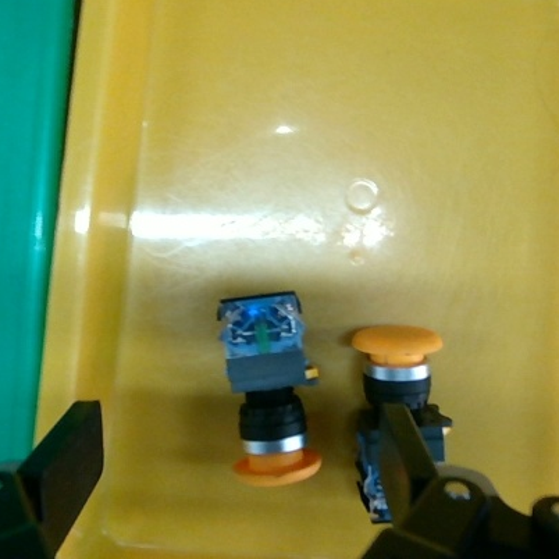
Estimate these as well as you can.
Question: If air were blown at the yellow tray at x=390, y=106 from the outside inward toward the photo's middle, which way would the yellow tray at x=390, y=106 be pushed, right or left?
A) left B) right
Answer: A

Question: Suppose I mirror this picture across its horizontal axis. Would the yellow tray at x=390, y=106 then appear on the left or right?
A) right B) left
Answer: A

